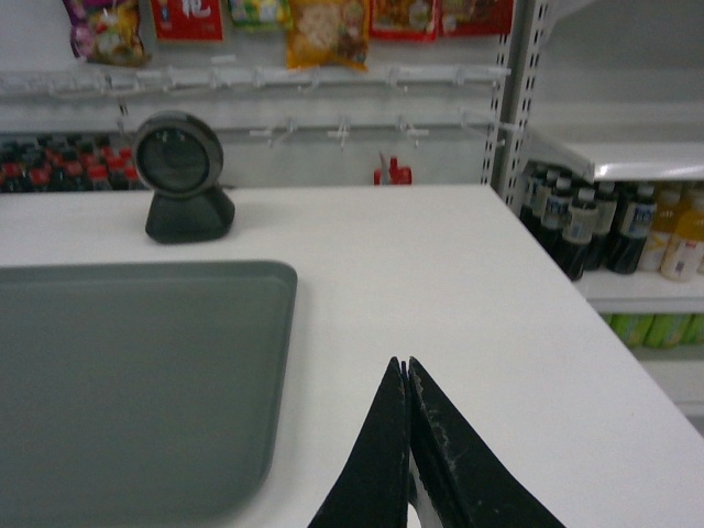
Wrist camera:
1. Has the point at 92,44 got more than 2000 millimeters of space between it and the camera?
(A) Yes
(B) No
(B)
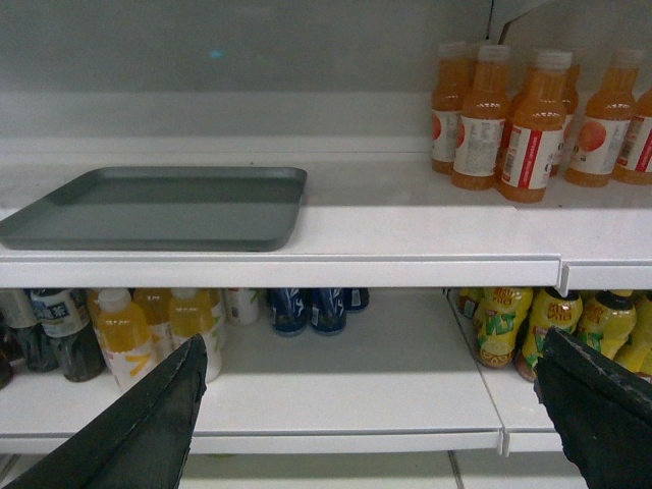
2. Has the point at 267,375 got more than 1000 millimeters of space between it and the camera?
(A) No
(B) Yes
(A)
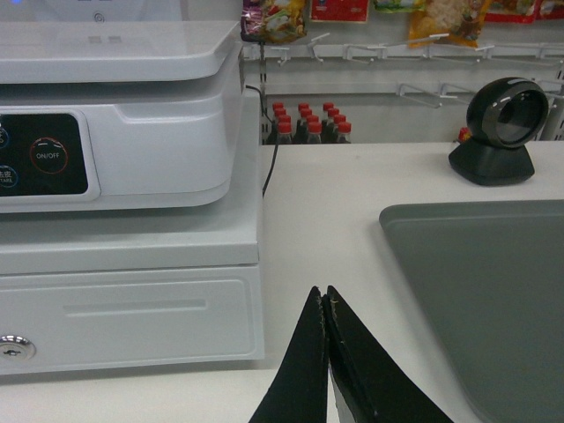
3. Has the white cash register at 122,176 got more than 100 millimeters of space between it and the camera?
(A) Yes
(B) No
(A)
